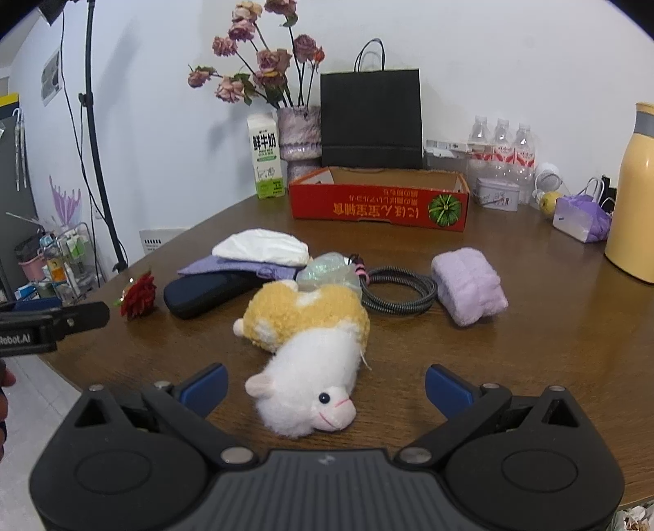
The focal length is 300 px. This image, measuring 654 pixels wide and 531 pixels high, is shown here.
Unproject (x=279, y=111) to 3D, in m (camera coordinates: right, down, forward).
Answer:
(-0.126, -0.478, 0.684)

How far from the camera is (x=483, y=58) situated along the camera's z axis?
532 mm

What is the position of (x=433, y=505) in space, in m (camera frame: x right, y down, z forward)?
(0.018, 0.037, 0.041)

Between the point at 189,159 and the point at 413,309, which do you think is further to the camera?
the point at 189,159

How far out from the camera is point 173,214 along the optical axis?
1127mm

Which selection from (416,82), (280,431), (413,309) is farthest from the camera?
(416,82)

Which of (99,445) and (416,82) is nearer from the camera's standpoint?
(99,445)

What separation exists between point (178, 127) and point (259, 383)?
3.707 ft

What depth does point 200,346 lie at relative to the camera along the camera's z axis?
0.268m

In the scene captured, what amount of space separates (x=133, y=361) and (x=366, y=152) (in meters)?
0.665

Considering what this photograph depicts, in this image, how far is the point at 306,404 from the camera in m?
0.166

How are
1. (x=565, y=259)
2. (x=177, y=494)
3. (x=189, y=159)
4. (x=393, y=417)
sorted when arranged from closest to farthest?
(x=177, y=494) < (x=393, y=417) < (x=565, y=259) < (x=189, y=159)

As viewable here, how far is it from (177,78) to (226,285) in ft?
3.344

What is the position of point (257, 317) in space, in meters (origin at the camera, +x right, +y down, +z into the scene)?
(-0.055, 0.018, 0.233)

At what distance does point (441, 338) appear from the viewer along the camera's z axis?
25.9 cm

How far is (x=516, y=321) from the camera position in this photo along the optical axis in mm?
267

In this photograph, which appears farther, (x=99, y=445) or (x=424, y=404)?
(x=424, y=404)

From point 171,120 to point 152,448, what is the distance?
1229 mm

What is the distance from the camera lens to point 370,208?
20.40 inches

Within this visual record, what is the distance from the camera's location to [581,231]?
17.34 inches

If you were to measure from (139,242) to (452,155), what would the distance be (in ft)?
4.563

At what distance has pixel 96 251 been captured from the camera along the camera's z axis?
1.444m

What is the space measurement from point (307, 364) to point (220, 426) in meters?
0.083
